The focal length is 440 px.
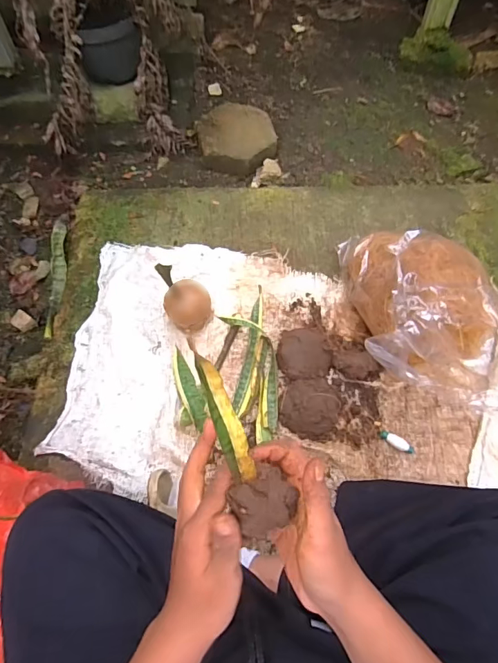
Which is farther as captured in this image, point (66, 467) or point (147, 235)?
point (147, 235)

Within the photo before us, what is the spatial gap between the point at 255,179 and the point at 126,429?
2.319ft

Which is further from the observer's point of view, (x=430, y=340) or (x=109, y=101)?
(x=109, y=101)

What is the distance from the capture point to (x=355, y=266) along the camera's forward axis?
869 millimetres

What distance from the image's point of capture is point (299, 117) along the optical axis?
4.118 feet

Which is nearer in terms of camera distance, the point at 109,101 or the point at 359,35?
the point at 109,101

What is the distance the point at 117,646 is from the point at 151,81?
3.855 ft

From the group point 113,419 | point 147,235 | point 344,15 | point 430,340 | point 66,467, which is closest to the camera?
point 430,340

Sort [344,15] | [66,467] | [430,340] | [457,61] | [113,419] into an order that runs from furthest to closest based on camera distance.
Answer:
[344,15], [457,61], [113,419], [66,467], [430,340]

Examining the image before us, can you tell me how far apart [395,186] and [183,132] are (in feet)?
1.86

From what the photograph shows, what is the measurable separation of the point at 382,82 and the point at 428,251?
2.568 feet

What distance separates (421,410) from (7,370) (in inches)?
31.37

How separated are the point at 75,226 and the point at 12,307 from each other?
23.6 centimetres

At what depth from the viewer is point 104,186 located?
1117mm

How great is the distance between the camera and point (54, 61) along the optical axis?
1054 millimetres

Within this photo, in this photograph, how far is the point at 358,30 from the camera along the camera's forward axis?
1.42m

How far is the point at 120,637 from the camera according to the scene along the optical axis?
0.46m

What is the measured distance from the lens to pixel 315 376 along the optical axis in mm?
808

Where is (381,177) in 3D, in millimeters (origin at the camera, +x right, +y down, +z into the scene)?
(339, -394, 1121)

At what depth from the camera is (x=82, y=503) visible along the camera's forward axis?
0.52 metres

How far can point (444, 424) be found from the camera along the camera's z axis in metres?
0.79

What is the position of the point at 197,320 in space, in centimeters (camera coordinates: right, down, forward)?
(-10.2, -2.1, 86.7)

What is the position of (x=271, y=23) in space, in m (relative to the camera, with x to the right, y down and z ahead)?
(0.074, -1.018, 1.447)
